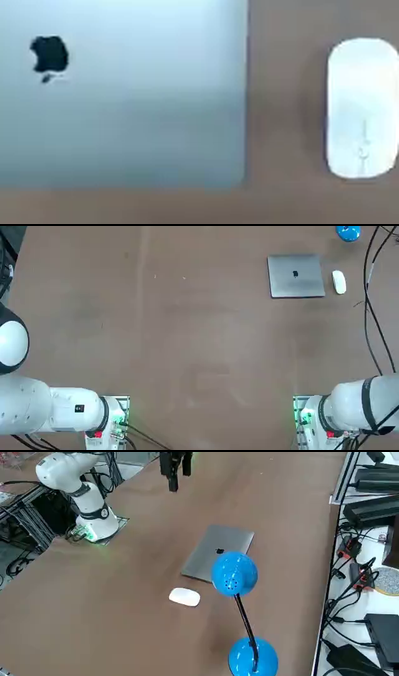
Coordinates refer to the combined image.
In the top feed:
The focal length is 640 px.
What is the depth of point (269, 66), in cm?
50.6
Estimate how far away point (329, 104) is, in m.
0.502
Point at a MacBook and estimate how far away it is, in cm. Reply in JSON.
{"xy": [48, 47], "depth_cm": 49.3}
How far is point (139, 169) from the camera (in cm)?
52.1
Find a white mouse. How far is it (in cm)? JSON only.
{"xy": [365, 108], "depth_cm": 50.2}
